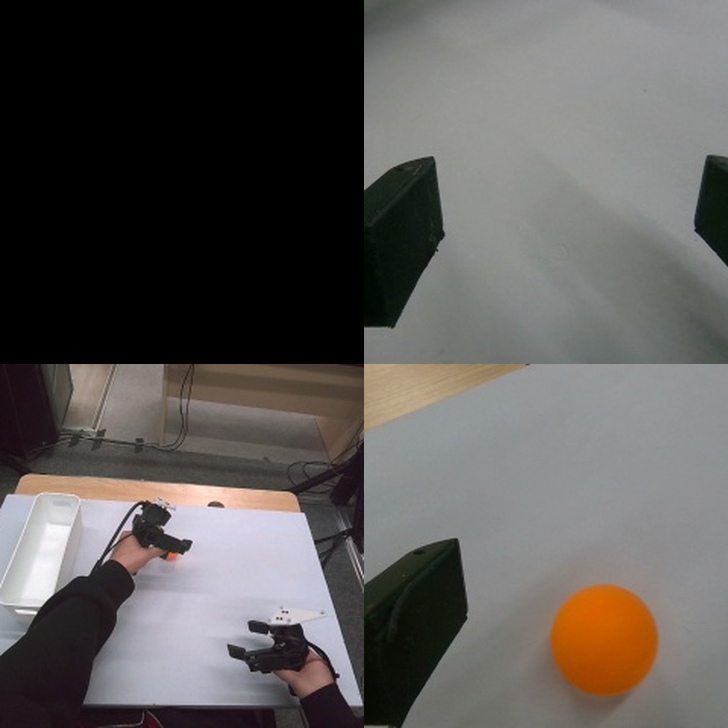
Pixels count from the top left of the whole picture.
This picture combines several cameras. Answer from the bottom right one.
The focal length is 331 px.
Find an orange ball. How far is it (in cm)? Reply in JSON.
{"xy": [605, 639], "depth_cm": 11.4}
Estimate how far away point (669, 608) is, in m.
0.16
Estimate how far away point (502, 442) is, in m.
0.19
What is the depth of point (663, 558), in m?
0.17
